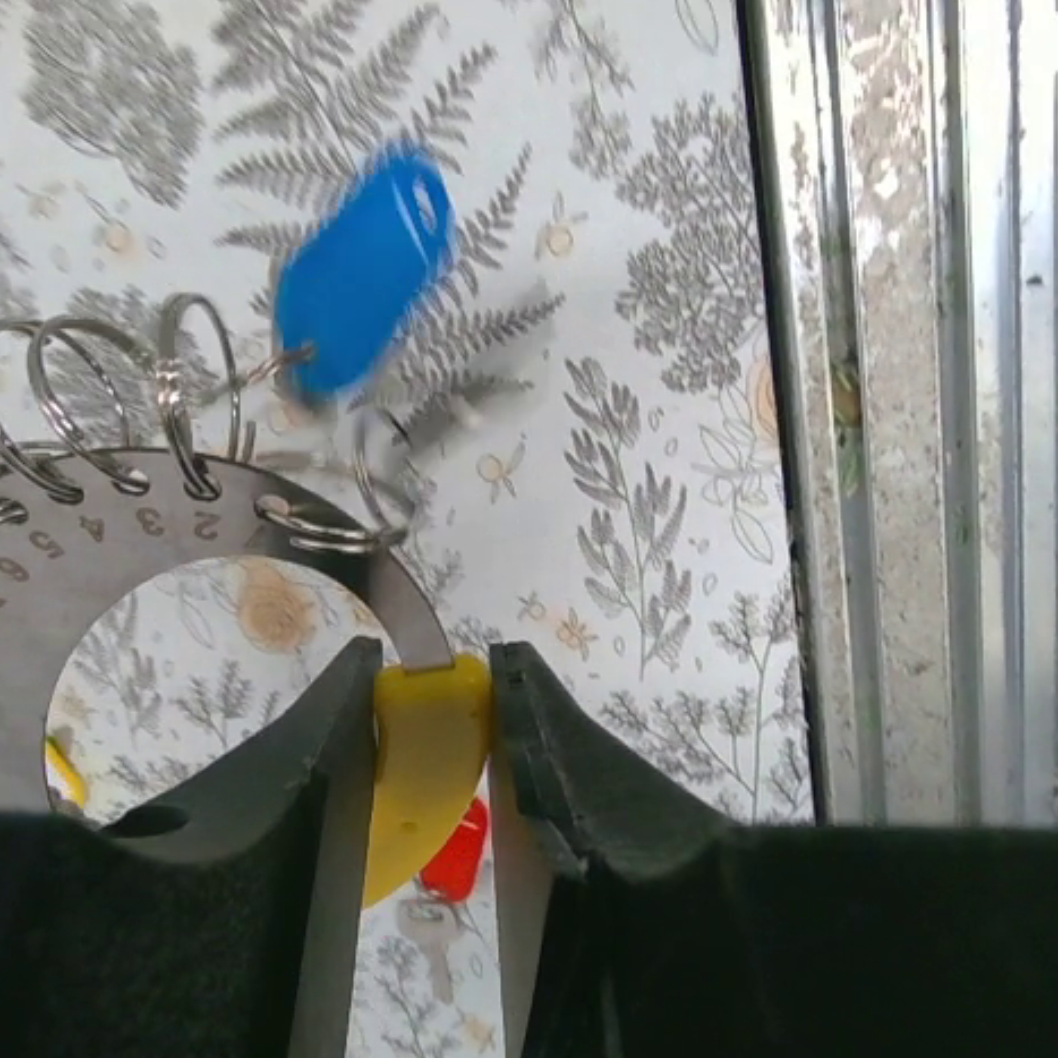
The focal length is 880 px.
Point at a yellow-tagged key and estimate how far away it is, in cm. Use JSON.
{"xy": [433, 717], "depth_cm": 12.3}
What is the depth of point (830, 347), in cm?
25.8
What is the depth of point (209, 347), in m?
0.292
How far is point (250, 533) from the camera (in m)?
0.099
